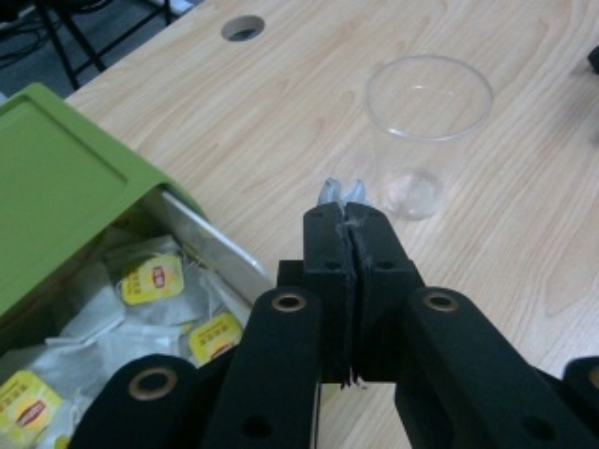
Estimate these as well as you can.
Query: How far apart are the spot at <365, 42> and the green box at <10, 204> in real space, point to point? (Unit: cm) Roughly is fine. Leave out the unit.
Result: 35
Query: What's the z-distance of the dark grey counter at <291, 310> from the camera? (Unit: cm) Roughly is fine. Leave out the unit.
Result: no dark grey counter in view
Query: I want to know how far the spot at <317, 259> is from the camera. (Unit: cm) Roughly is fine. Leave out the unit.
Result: 9
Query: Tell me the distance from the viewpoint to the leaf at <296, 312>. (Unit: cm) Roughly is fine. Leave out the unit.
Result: leaf not visible
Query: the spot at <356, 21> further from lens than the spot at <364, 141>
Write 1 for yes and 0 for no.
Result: 1
